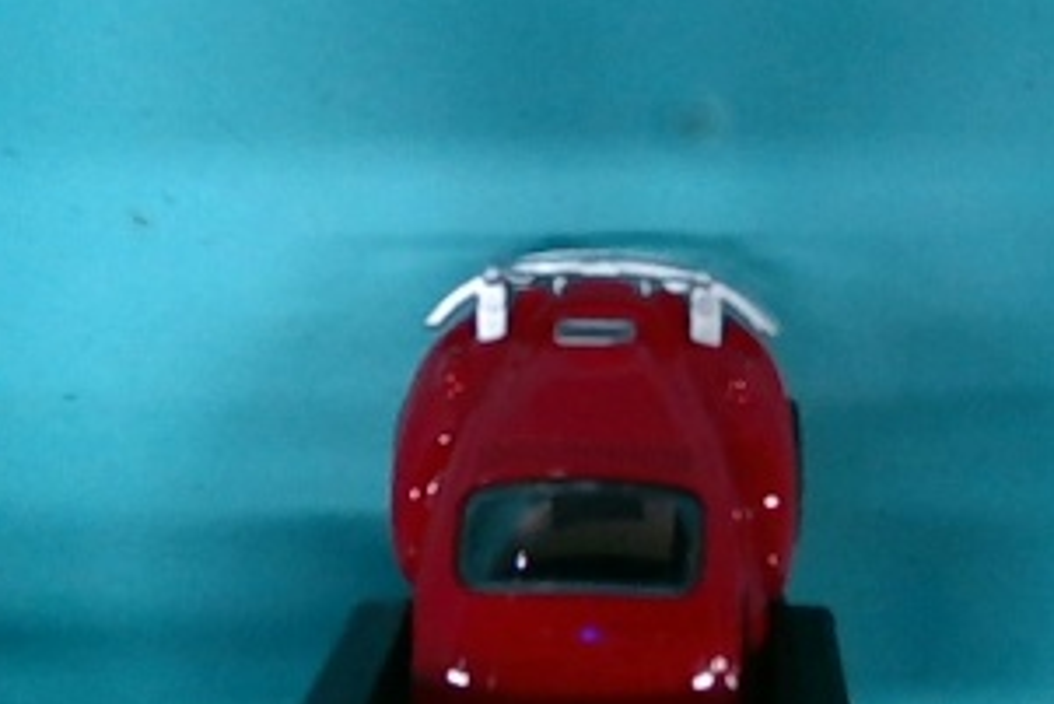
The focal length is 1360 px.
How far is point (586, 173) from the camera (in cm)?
17.0
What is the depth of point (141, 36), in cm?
16.1
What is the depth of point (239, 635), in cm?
18.5
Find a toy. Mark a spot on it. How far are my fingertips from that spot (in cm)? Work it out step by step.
Where the fingertips would meet: pixel (598, 688), depth ≈ 16.4 cm
Toy: pixel (593, 523), depth ≈ 13.8 cm
Forward = object depth - fingertip depth = 13.8 - 16.4 = -2.6 cm
Right of the fingertips ≈ 0.1 cm
Down from the fingertips ≈ -2.6 cm
Straight-line distance = √(forward² + right² + down²) = √((-2.6)² + 0.1² + (-2.6)²) = 3.7 cm
